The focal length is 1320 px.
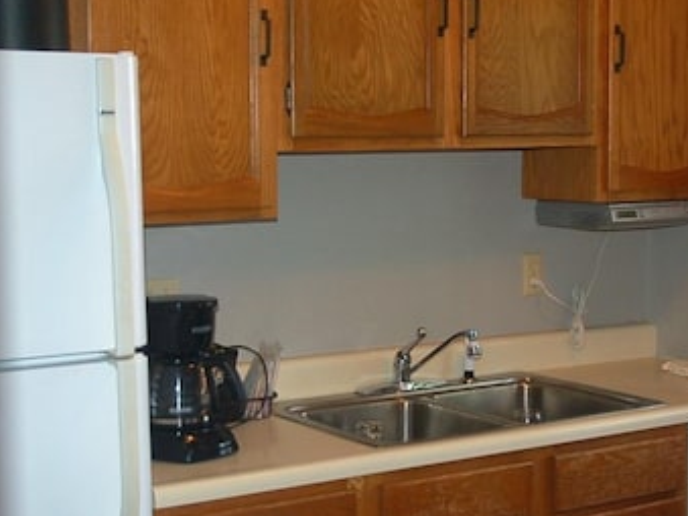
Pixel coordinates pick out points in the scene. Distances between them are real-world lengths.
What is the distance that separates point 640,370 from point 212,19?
166cm

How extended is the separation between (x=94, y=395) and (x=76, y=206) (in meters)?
0.34

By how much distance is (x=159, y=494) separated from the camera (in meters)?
2.50

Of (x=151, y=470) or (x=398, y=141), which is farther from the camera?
(x=398, y=141)

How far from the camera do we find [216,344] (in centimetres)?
308

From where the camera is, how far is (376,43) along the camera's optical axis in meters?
3.05

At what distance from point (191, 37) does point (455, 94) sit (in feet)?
2.31

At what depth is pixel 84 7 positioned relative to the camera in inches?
106

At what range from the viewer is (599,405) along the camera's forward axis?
11.1 ft

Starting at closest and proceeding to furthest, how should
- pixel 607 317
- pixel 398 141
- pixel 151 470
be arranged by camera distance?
1. pixel 151 470
2. pixel 398 141
3. pixel 607 317

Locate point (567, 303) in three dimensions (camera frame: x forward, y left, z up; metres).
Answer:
(3.84, -0.65, -0.13)

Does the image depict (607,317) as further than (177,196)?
Yes

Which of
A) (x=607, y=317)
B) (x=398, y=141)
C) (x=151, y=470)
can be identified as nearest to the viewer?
(x=151, y=470)

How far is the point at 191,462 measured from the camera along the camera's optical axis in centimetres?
268

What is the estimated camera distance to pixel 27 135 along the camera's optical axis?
2255 millimetres

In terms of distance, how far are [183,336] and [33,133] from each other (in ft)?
2.20

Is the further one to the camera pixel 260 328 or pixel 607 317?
pixel 607 317

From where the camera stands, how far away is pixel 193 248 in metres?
3.21

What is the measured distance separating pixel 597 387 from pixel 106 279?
1609mm

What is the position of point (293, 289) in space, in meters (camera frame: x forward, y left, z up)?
(3.36, 0.13, -0.08)

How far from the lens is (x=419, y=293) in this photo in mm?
3576

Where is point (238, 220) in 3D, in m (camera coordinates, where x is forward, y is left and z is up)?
(2.93, 0.23, 0.08)

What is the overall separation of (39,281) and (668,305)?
2239 mm
